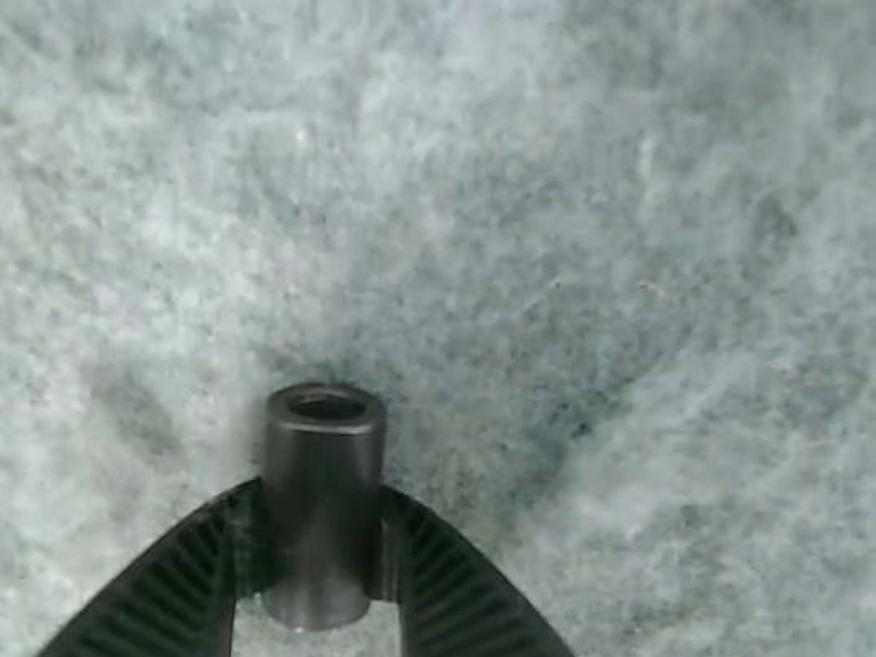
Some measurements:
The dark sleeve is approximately 16 millimeters in width.
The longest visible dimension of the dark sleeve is 38 millimeters.
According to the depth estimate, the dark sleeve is 102 millimeters from the camera.
